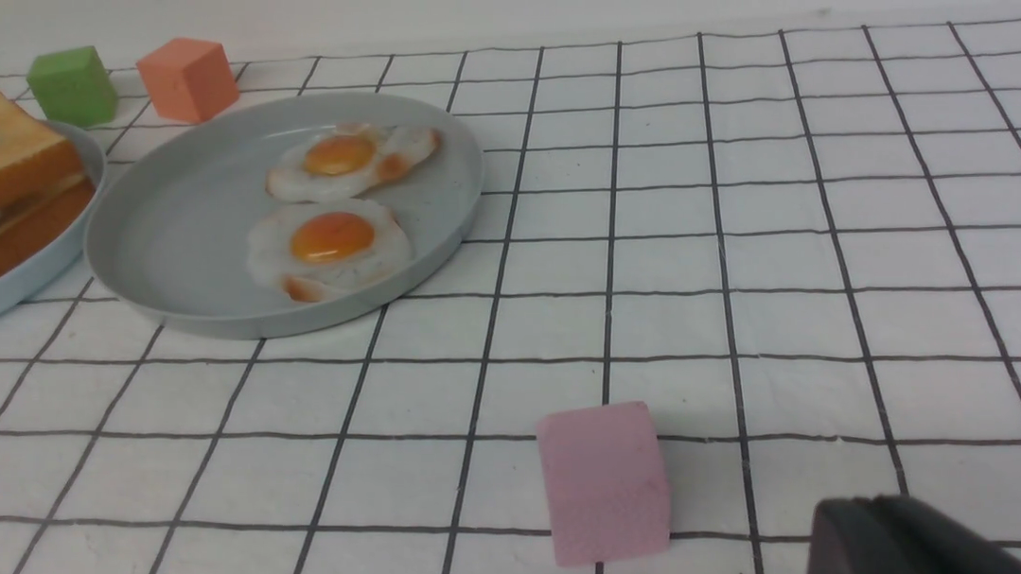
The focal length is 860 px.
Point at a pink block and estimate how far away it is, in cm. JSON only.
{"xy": [606, 480], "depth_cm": 24.8}
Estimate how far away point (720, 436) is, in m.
0.298
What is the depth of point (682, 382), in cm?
31.9
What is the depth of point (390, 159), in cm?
43.0
